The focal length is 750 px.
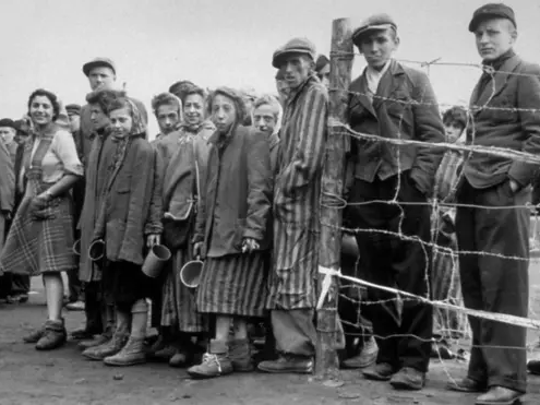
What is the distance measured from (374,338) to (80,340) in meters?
2.45

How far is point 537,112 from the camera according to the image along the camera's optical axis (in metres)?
3.99

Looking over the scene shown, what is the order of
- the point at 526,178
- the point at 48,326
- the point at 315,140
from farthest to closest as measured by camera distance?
the point at 48,326 → the point at 315,140 → the point at 526,178

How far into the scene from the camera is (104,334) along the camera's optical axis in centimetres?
571

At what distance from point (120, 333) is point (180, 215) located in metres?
0.96

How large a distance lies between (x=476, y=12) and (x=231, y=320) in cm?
245

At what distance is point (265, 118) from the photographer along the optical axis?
5.50m

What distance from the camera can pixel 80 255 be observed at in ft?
18.7

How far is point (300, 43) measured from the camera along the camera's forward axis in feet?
15.8

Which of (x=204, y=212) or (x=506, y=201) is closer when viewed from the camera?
(x=506, y=201)

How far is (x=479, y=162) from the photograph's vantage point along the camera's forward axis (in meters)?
4.15

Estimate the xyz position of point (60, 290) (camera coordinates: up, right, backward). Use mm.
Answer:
(-679, -1609, -5794)

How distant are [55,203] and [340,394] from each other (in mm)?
2771

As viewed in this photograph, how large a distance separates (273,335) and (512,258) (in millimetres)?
1843

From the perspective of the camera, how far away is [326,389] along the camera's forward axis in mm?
4383

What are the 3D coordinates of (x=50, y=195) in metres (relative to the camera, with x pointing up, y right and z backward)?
(0.05, -1.67, -5.73)

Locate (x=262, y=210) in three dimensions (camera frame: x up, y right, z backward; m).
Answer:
(-0.05, -0.05, -4.76)

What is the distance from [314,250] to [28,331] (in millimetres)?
3028

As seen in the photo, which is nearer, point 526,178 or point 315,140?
point 526,178

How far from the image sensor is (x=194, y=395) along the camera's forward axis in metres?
4.30

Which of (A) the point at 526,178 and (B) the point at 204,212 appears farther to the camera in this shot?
(B) the point at 204,212

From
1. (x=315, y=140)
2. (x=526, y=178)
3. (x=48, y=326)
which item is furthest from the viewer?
(x=48, y=326)

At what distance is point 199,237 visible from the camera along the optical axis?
5.07m
